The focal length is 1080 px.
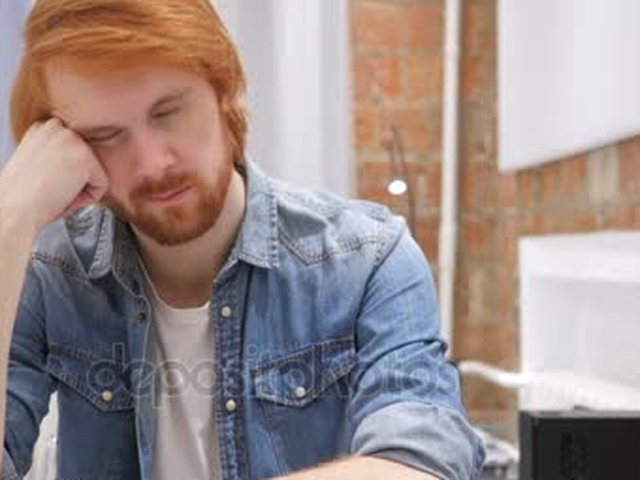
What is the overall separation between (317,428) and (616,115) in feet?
3.44

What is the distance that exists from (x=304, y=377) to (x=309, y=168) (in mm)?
1504

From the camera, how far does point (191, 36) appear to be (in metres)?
1.15

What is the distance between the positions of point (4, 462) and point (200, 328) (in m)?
0.29

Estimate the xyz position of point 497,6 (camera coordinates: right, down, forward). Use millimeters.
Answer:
(481, -632, 2972)

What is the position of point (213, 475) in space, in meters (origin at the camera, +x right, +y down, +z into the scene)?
(-0.13, 0.28, 1.30)

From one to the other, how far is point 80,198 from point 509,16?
1.79m

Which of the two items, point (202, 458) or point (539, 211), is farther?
point (539, 211)

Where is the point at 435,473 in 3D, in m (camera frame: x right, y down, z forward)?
(0.11, 0.22, 1.01)

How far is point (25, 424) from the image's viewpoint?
118 cm

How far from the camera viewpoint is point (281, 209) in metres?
1.32

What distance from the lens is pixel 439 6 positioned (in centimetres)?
299

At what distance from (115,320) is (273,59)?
5.13 ft

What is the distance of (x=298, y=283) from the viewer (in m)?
1.28

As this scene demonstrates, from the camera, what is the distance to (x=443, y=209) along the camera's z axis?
2.96 m

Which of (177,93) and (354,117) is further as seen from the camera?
(354,117)

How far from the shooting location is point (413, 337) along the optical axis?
1182mm

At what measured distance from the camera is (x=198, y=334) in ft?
4.25

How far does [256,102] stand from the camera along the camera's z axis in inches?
109

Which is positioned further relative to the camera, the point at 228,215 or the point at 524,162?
the point at 524,162

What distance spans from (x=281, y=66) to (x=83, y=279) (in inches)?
60.5
